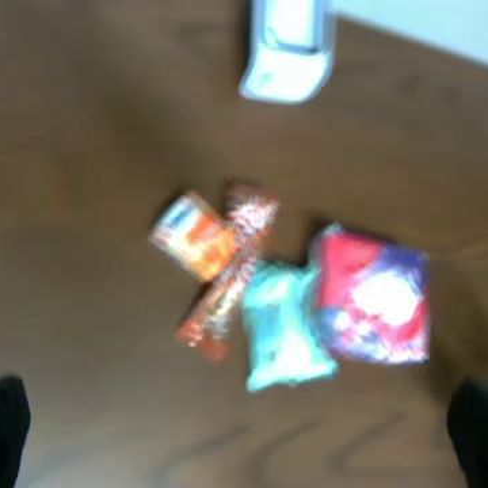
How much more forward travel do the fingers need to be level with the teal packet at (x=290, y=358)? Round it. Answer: About 10 inches
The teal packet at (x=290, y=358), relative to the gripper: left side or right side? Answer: Right
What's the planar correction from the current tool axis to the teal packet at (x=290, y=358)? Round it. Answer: Right by 2 inches and down by 8 inches
